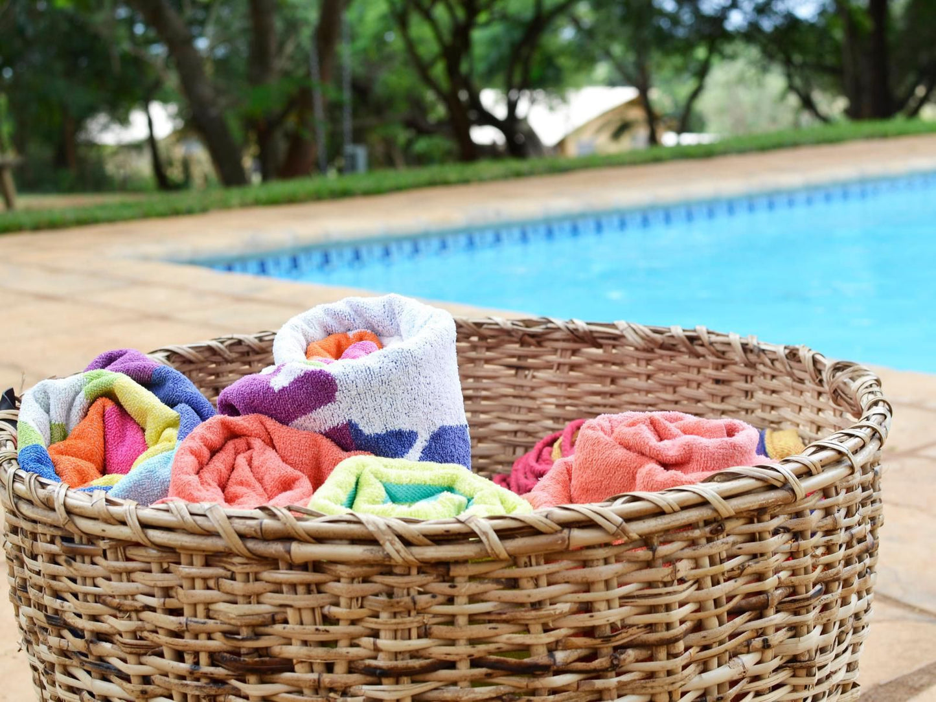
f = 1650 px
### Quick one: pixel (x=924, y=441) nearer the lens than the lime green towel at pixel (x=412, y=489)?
no

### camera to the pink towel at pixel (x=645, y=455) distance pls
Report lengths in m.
1.275 m, roughly.

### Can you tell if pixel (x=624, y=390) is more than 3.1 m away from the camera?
no

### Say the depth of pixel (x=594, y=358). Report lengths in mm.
1634 mm or so.

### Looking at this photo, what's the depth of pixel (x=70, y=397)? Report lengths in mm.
I'd say 1390 mm.

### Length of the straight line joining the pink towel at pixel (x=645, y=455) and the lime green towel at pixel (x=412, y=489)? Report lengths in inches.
~7.2 in

